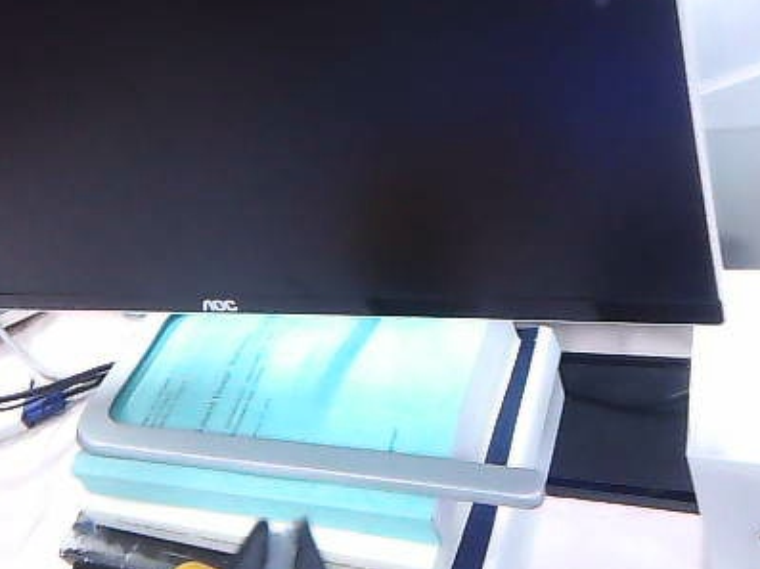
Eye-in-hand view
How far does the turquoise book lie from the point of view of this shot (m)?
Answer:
0.515 m
